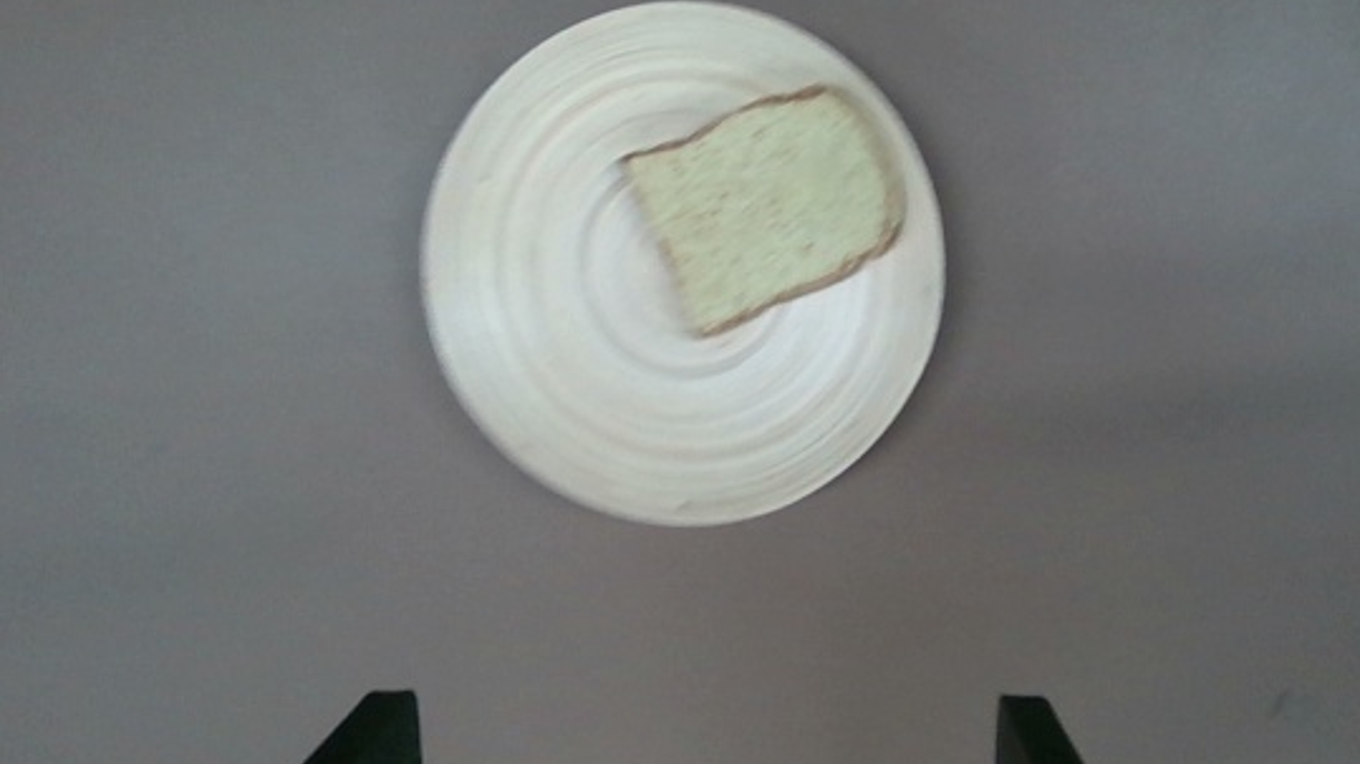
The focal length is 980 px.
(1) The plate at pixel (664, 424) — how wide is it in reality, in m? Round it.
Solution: around 0.31 meters
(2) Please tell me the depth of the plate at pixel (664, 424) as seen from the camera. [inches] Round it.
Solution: around 24 inches
